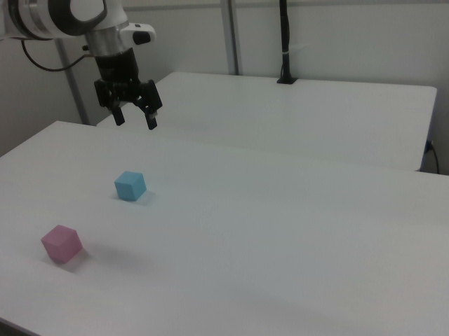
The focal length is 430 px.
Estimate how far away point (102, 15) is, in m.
0.735
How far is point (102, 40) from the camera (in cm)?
78.0
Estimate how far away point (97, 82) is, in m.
0.889
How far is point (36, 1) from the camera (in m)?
0.676
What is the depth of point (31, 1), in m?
0.681
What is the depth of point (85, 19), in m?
0.700
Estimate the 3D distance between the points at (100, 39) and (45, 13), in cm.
12.0
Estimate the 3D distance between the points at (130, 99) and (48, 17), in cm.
22.9
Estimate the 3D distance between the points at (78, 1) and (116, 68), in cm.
15.4
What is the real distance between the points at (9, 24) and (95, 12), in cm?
14.8
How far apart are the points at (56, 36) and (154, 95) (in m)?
0.210
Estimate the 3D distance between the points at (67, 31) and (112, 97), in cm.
20.4
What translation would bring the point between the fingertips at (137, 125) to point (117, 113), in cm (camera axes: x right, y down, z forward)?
-4.4, -2.6, 0.5
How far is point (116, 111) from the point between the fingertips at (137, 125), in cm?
5.5
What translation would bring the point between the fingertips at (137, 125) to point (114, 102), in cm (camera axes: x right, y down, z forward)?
-4.2, -4.6, -2.7
